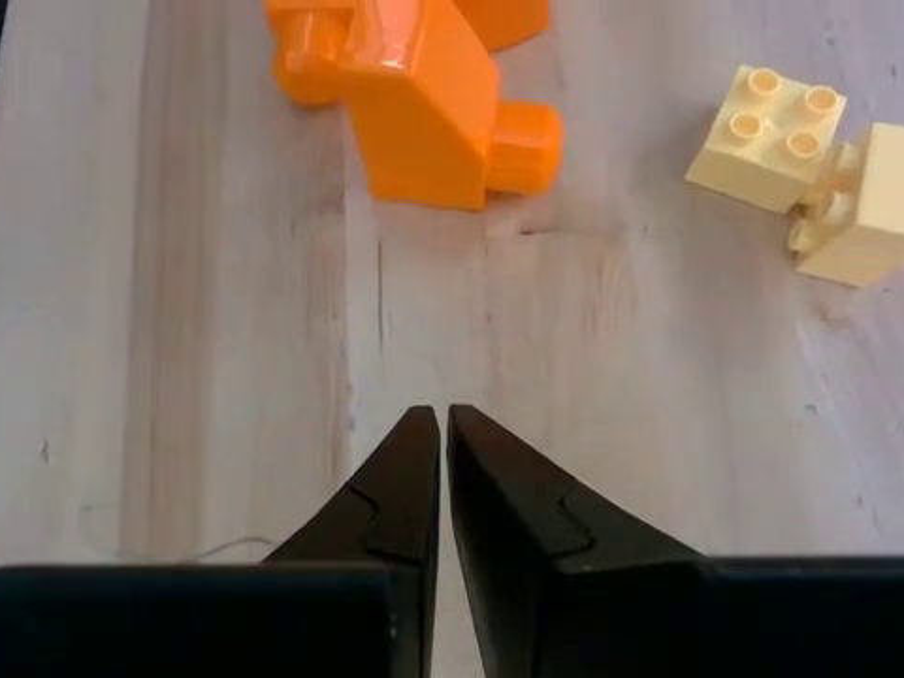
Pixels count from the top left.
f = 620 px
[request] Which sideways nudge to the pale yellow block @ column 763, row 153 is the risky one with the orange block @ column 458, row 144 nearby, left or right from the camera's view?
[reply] left
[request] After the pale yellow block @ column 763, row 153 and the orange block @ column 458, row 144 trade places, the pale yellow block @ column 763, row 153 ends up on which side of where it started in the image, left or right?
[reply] left
